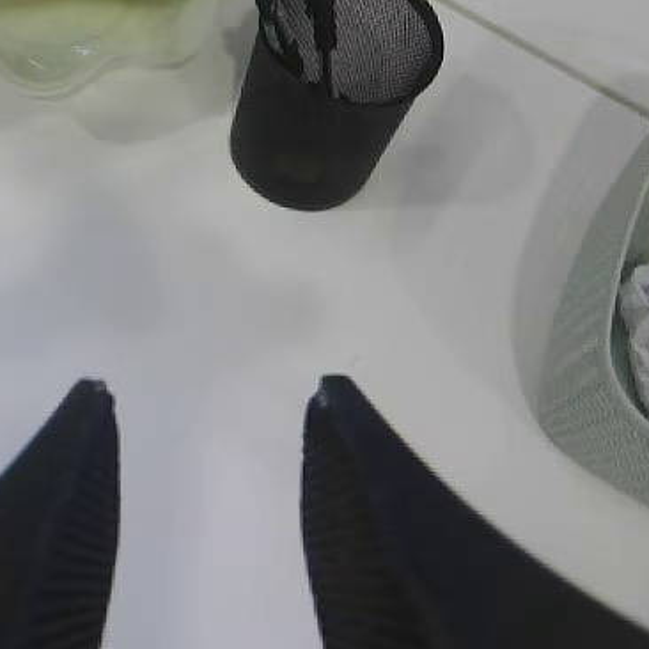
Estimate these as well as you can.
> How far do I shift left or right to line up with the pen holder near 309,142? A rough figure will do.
2 inches right
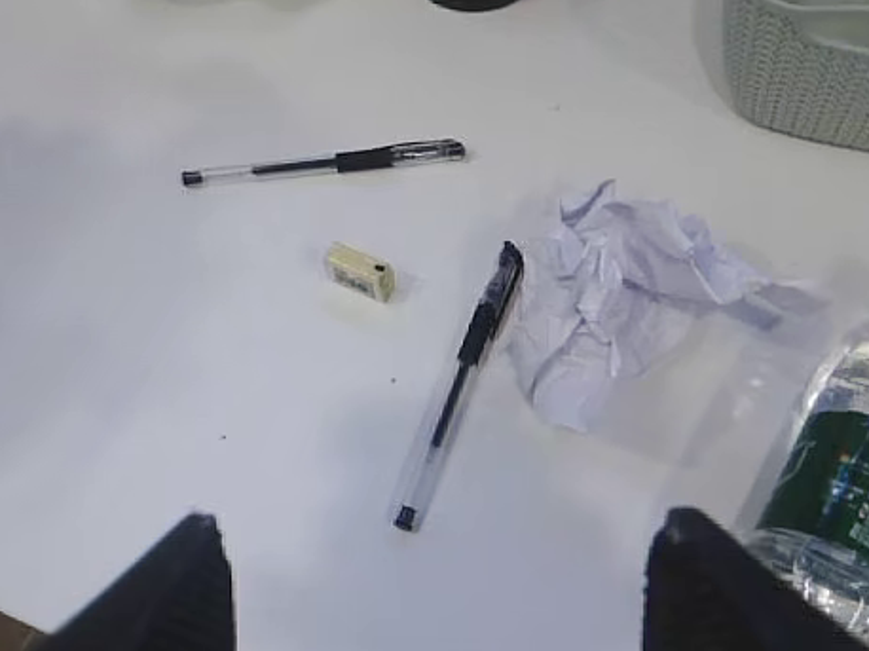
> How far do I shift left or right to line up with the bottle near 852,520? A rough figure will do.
6 inches right
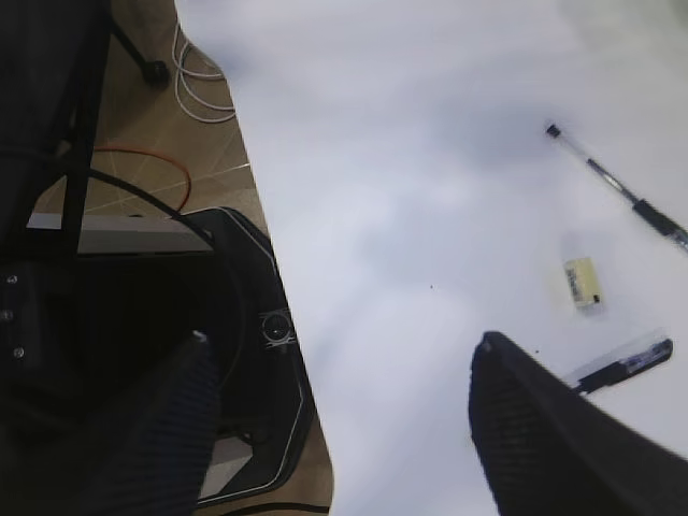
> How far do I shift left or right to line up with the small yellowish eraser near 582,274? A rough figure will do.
7 inches right
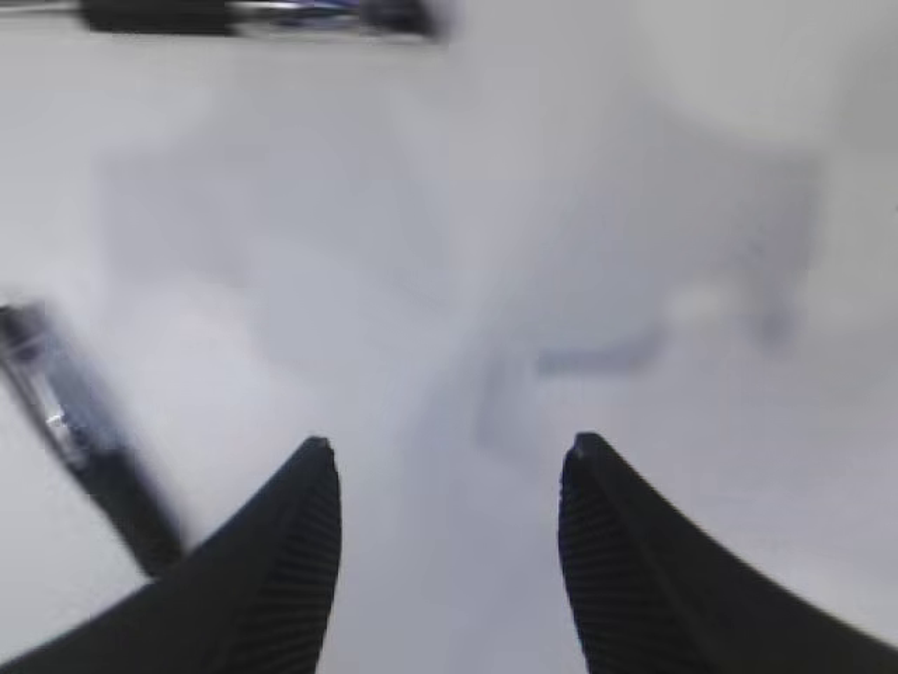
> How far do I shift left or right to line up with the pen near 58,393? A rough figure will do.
3 inches left
